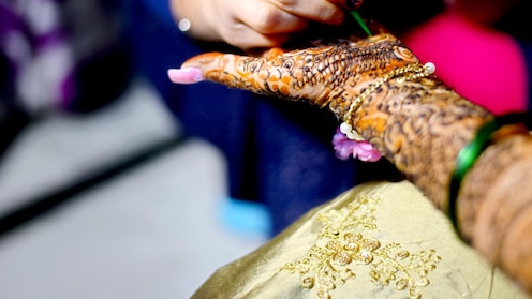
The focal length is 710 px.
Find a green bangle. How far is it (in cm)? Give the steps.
Pixel: (478, 149)
Opposite edges: (447, 214), (517, 113)
Apparent span = √((517 − 447)² + (214 − 113)²) = 123 px
Real span ≈ 6.0 cm
Distance = focal length × real span / apparent span = 710 × 6.0 / 123 = 34.6 cm
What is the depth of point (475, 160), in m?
0.34
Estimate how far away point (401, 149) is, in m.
0.38
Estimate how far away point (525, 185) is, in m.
0.32
